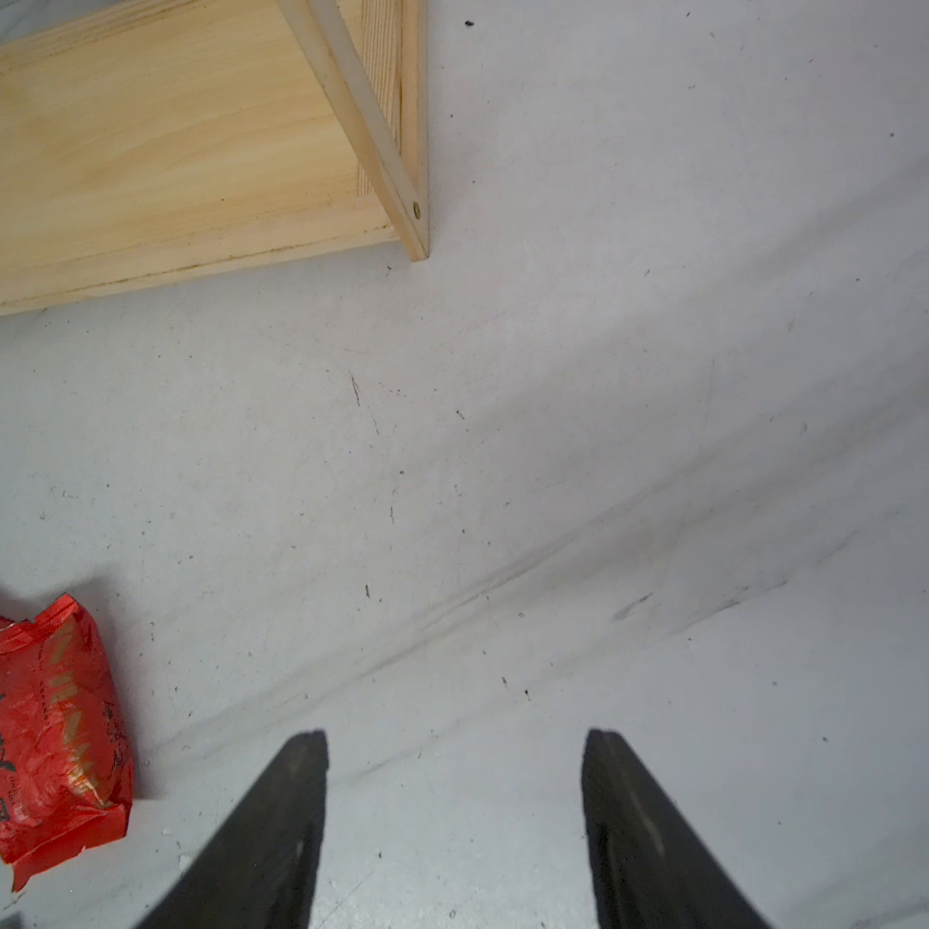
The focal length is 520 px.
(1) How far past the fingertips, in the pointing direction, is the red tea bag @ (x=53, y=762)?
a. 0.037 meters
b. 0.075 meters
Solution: b
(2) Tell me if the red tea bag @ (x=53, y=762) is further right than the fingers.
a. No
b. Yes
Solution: a
